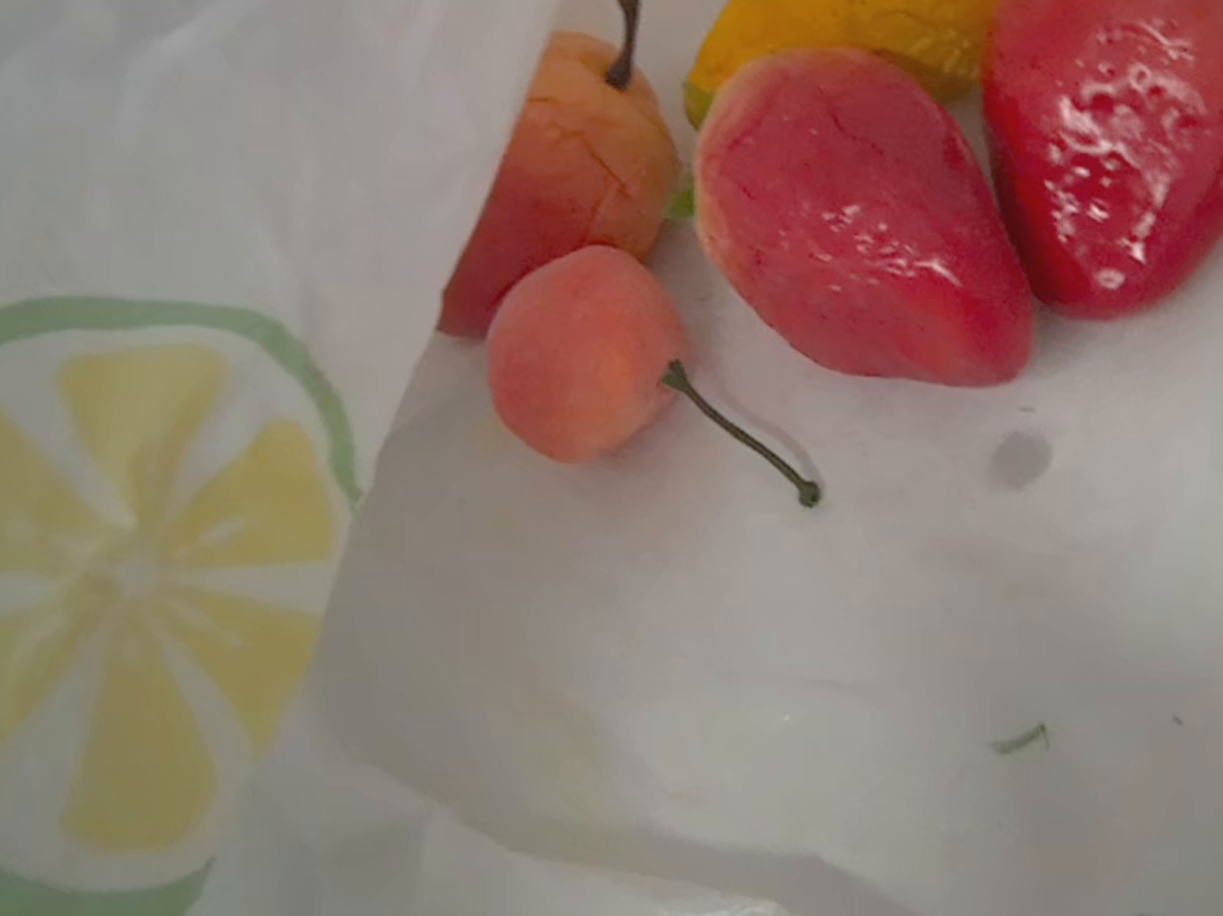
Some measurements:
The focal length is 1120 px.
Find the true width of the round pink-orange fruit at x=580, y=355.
around 3.9 cm
